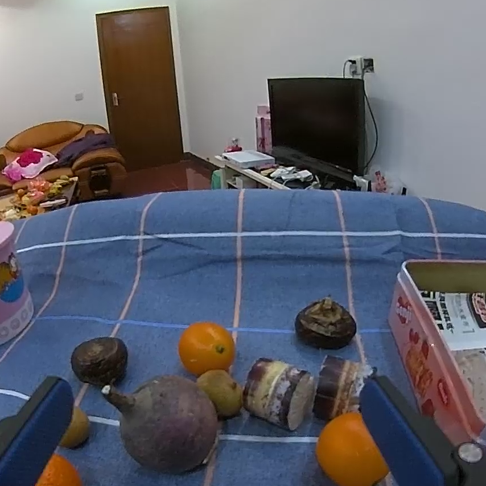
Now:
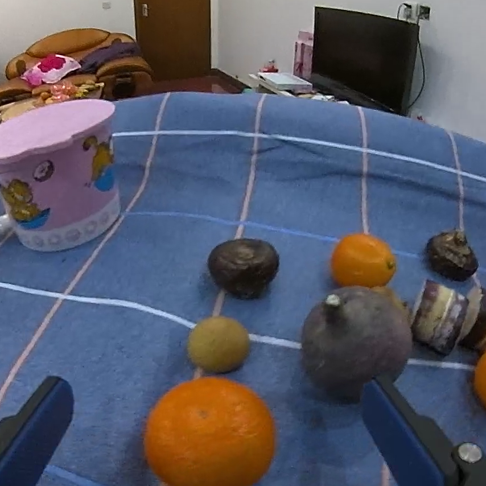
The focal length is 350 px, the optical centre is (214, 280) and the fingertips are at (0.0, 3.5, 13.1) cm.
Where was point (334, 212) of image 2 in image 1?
[208, 301]
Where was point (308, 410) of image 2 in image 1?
[131, 482]
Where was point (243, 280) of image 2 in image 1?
[89, 374]
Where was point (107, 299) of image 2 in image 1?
[3, 390]
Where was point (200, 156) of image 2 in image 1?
[98, 262]
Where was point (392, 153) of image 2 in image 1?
[270, 231]
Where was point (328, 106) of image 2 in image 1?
[214, 195]
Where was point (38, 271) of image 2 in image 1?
out of view
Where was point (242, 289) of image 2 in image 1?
[94, 381]
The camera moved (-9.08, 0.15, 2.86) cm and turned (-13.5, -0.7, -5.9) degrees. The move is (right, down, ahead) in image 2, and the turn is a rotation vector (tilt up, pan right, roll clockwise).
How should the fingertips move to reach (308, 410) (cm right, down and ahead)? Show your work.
In image 1: (131, 482)
Lens distortion: too large to triangulate
Estimated depth ≈ 14.5 cm
Right of the camera ≈ 4.2 cm
Down from the camera ≈ 5.8 cm
From the fingertips = (right, down, depth) − fingertips = (4.2, 5.8, 14.5) − (0.0, 3.5, 13.1) = (4.2, 2.3, 1.4) cm
Between the fingers? no
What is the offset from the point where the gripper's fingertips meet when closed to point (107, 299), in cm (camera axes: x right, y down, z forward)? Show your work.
In image 1: (3, 390)
Lens distortion: too large to triangulate
Estimated depth ≈ 18.9 cm
Right of the camera ≈ -6.0 cm
Down from the camera ≈ 1.1 cm
From the fingertips = (right, down, depth) − fingertips = (-6.0, 1.1, 18.9) − (0.0, 3.5, 13.1) = (-6.0, -2.4, 5.8) cm
Between the fingers? no
